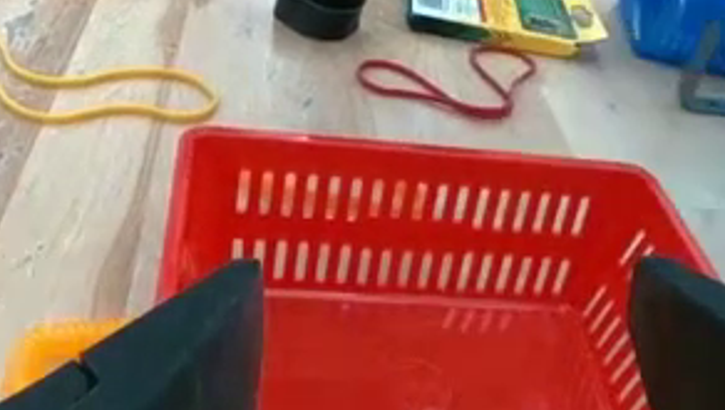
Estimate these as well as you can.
Q: Guess how far the basket at pixel (423,321) is from the lens. Give it in cm. Reply in plain English.
A: In camera coordinates, the basket at pixel (423,321) has a depth of 27.4 cm.
Q: Does the surface at (468,165) appear deeper in the image than the surface at (80,187)? (yes/no)
A: no
Q: Find the distance between the basket at pixel (423,321) and the surface at (415,65). Give it in cm. Reply in plain English.
A: The distance separating the basket at pixel (423,321) and the surface at (415,65) is roughly 18.6 cm.
Q: Is it more than 80 cm from the camera to the surface at (505,123)? (yes/no)
A: no
Q: Estimate how far from the lens the surface at (415,65) is. Give it in cm. Reply in plain English.
A: Relative to the camera, the surface at (415,65) sits at a depth of 42.2 cm.
Q: Where along the depth axis is the surface at (254,386), counting from the camera? Give it in cm. Reply in plain English.
A: The surface at (254,386) has a depth from the camera of 10.0 cm.
Q: For this image, determine the depth of the surface at (83,336). Give it in cm. Reply in plain English.
A: Looking through the camera, the surface at (83,336) is about 24.0 cm away.
